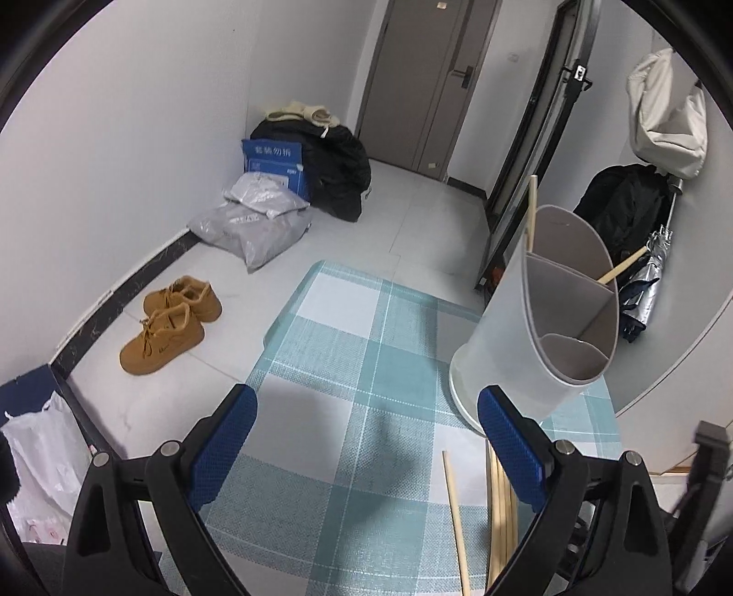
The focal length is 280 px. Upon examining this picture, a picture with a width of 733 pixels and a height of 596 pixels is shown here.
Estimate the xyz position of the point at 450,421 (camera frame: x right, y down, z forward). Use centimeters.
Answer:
(7.2, 9.3, 22.3)

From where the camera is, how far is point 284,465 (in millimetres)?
168

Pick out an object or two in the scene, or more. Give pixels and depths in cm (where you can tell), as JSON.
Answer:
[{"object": "loose chopsticks", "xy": [501, 504], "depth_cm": 16.9}, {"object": "holder", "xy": [541, 330]}]

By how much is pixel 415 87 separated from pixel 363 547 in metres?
2.51

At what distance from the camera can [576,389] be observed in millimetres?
149

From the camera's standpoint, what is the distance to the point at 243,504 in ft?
0.46

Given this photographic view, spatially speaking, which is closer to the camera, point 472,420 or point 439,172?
point 472,420

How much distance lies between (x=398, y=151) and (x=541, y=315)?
7.813ft

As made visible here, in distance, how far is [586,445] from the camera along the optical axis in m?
0.22

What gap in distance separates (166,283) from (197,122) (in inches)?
22.15

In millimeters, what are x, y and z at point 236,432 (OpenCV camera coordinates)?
(-46, 42, 85)

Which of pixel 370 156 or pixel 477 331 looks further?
pixel 370 156

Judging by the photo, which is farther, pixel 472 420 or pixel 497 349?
pixel 472 420

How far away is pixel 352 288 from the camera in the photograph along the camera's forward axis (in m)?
0.31

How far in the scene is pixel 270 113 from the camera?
95.5 cm

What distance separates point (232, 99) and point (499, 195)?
1820 millimetres

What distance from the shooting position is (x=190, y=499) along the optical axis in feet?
0.17

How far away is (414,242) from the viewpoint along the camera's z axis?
128.4 centimetres
